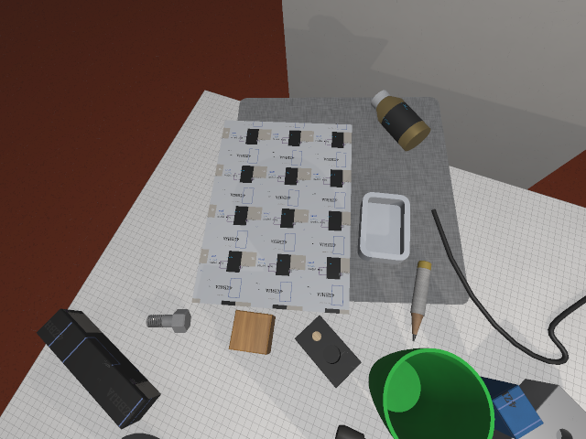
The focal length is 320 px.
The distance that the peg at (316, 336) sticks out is 40 mm.
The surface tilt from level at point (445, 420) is 85°.
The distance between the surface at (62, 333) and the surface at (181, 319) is 138 mm.
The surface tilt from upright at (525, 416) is 90°.
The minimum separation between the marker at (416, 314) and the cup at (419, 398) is 21 mm.
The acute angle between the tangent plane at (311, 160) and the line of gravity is 90°.
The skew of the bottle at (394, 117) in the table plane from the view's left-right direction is 58°.
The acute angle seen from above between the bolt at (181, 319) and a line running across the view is 0°.
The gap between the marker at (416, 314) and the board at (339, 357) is 70 mm.
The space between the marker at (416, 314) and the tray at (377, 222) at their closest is 16 mm.
